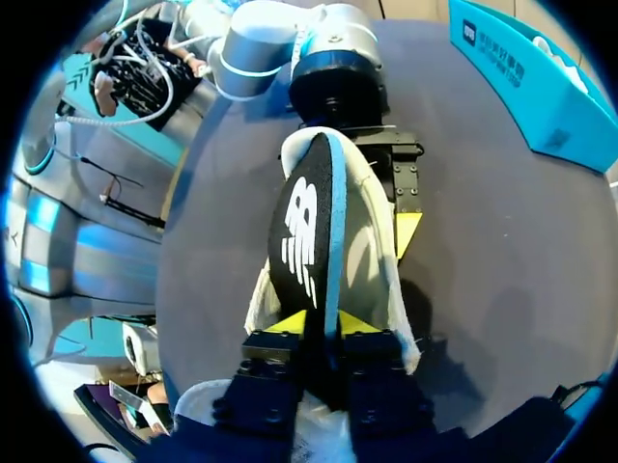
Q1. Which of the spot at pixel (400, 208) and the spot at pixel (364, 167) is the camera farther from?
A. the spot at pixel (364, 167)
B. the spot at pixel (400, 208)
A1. B. the spot at pixel (400, 208)

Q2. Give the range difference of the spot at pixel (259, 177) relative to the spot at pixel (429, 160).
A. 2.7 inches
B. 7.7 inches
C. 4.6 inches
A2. A. 2.7 inches

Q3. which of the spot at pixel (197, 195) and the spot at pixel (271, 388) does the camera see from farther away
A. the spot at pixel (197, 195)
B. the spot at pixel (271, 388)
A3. A. the spot at pixel (197, 195)

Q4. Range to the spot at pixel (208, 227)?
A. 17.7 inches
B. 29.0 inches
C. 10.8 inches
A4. C. 10.8 inches

